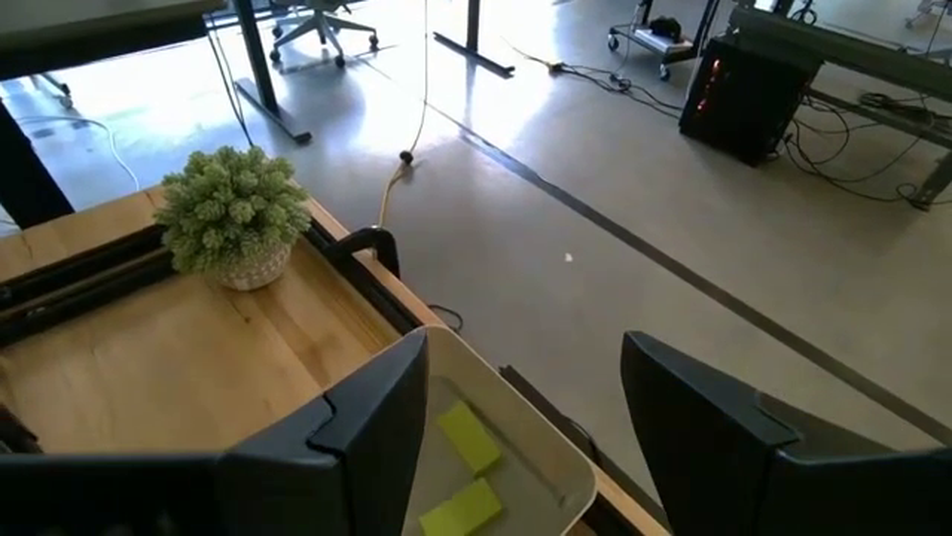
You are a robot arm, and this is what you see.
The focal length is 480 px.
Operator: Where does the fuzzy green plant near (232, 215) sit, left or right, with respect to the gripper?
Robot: I'm going with left.
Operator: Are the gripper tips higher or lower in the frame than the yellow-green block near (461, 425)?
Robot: The gripper tips are higher in the frame.
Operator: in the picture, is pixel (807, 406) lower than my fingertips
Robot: Yes.
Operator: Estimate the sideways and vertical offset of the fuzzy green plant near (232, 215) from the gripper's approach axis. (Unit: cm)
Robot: Go 25.5 cm to the left and 5.8 cm down.
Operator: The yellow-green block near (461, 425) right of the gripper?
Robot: No.
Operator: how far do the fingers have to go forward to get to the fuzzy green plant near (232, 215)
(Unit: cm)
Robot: 35.3 cm ahead.
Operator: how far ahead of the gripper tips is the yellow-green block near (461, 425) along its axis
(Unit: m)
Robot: 0.259 m or so.
